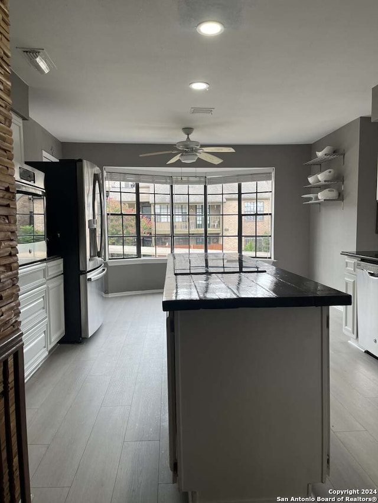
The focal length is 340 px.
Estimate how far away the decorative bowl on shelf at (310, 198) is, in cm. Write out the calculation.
Edge pixels: (301, 197), (317, 196)
True size ≈ 24.7 cm
Size in pixels = √((317 - 301)² + (197 - 196)²) = 16 px
Depth = focal length · true size / size in pixels = 340 · 24.7 / 16 = 524.9 cm
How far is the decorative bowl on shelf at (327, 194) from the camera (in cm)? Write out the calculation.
Edge pixels: (317, 195), (339, 193)
True size ≈ 29.6 cm
Size in pixels = √((339 - 317)² + (195 - 193)²) = 22 px
Depth = focal length · true size / size in pixels = 340 · 29.6 / 22 = 457.5 cm
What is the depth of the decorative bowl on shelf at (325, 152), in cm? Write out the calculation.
Edge pixels: (316, 154), (334, 148)
True size ≈ 26.2 cm
Size in pixels = √((334 - 316)² + (154 - 148)²) = 19 px
Depth = focal length · true size / size in pixels = 340 · 26.2 / 19 = 468.8 cm
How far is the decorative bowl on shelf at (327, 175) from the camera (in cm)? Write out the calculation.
Edge pixels: (318, 179), (335, 172)
True size ≈ 24.8 cm
Size in pixels = √((335 - 318)² + (179 - 172)²) = 18 px
Depth = focal length · true size / size in pixels = 340 · 24.8 / 18 = 468.4 cm
